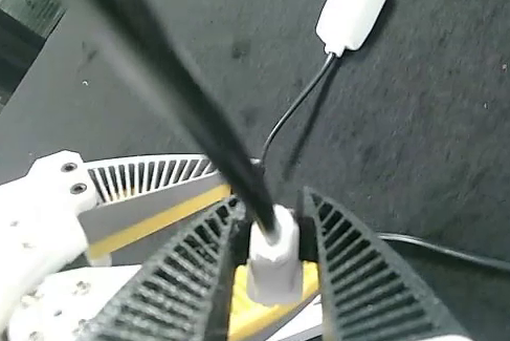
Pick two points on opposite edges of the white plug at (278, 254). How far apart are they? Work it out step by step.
True size ≈ 1.3 cm
Opposite edges: (248, 256), (298, 254)
Size in pixels = √((298 - 248)² + (256 - 254)²) = 50 px
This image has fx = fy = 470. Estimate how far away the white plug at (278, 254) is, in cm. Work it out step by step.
Depth = focal length · true size / size in pixels = 470 · 1.3 / 50 = 12.2 cm
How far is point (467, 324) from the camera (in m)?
0.195
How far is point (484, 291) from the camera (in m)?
0.197
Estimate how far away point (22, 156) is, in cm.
49.8
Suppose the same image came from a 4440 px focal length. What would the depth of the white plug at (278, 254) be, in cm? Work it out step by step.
Depth = focal length · true size / size in pixels = 4440 · 1.3 / 50 = 115.4 cm
